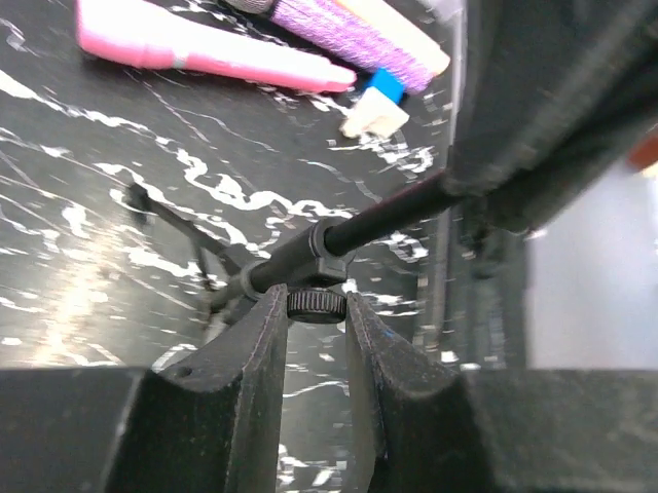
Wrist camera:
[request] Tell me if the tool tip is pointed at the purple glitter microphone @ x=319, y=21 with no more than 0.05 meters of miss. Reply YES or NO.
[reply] YES
